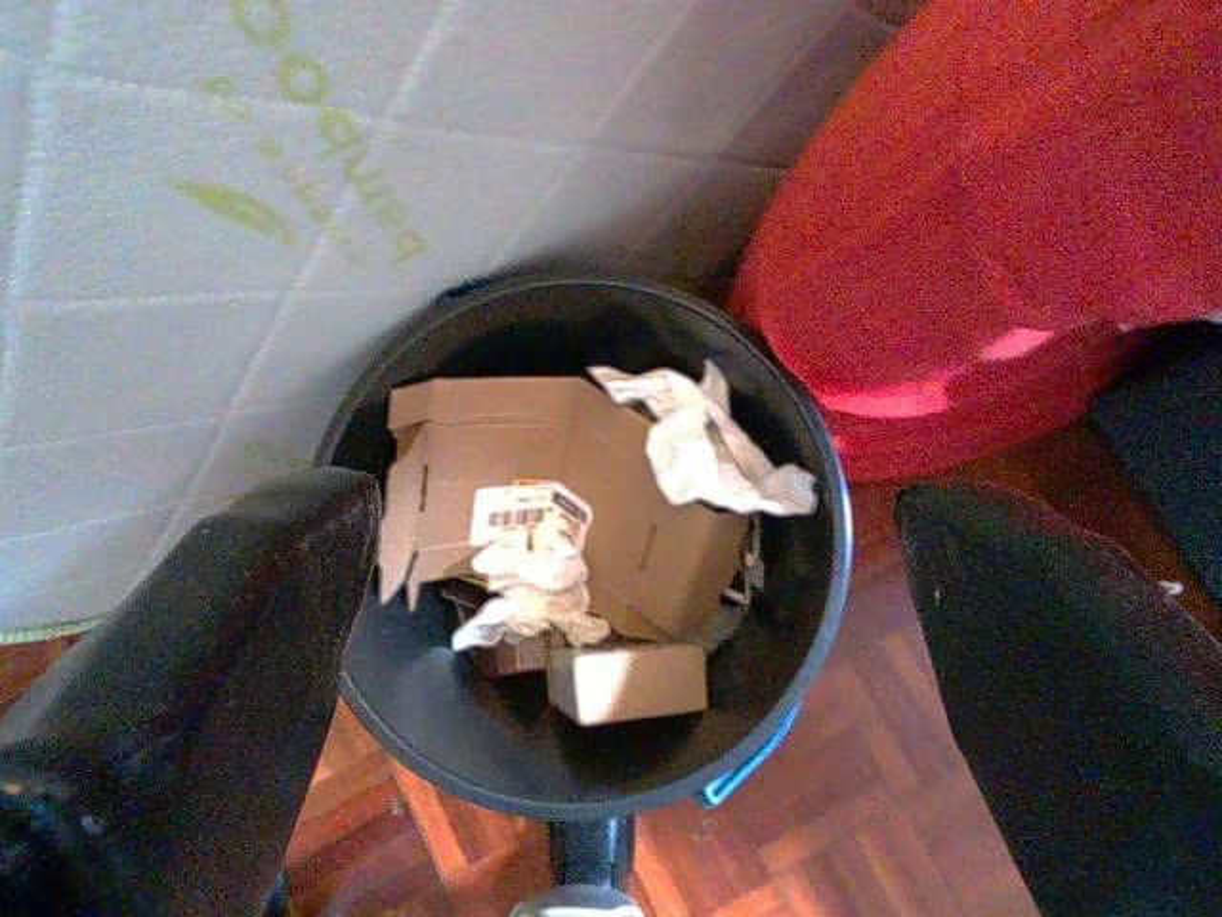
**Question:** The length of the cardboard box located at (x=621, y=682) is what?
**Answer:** About 0.105 meters.

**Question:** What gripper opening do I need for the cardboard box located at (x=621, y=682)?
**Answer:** I'd put it at 0.042 meters.

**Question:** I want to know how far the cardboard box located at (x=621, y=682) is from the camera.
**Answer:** It's 0.462 meters away.

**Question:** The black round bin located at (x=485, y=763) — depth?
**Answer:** The black round bin located at (x=485, y=763) sits about 0.422 meters away.

